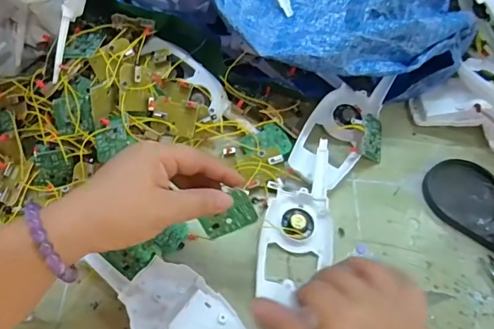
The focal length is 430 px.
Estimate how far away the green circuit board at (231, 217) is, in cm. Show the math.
Opposite edges: (201, 226), (251, 202)
Real size ≈ 4.2 cm
Size in pixels = √((251 − 201)² + (226 − 202)²) = 55 px
Depth = focal length × real size ÷ size in pixels = 430 × 4.2 ÷ 55 = 32.8 cm
